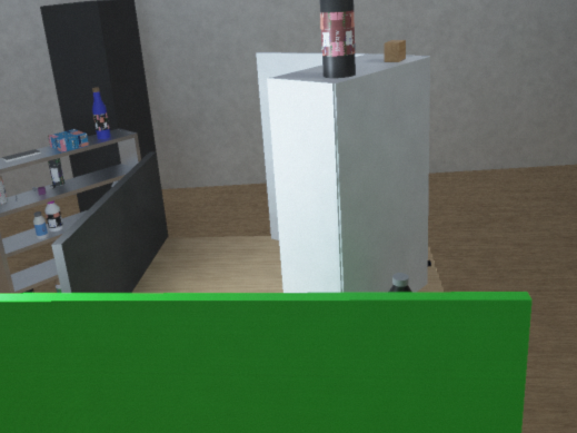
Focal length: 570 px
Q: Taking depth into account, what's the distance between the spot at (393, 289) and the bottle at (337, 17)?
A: 516 mm
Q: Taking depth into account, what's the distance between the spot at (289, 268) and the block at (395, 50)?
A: 497 mm
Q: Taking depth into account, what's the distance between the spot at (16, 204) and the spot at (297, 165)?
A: 1710 mm
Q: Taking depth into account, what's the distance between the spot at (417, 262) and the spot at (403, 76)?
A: 440 mm
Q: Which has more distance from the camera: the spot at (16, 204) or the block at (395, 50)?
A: the spot at (16, 204)
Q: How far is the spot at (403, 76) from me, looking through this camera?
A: 1124 mm
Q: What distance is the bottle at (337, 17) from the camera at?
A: 979 mm
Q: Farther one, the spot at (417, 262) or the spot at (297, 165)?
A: the spot at (417, 262)
